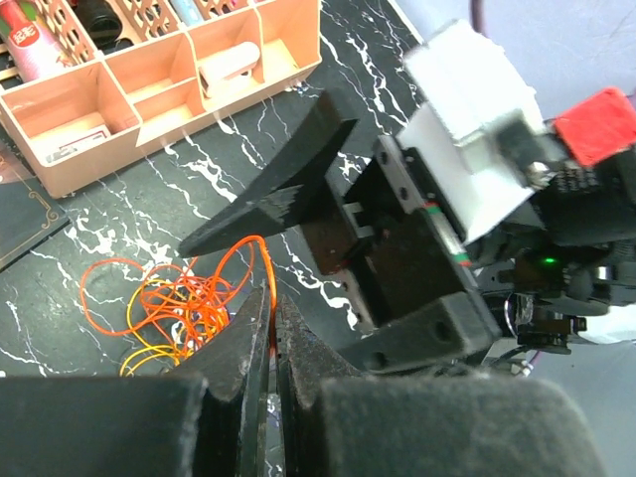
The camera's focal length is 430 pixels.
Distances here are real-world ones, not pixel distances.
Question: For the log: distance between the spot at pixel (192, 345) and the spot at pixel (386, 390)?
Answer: Looks like 40.5 centimetres.

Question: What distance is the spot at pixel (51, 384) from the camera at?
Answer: About 3.1 centimetres from the camera.

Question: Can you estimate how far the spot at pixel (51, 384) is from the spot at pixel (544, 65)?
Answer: Just about 71.7 centimetres.

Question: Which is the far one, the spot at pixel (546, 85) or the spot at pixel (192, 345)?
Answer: That would be the spot at pixel (546, 85).

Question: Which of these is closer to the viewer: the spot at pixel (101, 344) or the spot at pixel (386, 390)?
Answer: Looks like the spot at pixel (386, 390).

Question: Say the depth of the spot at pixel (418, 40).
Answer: That's 65.2 centimetres.

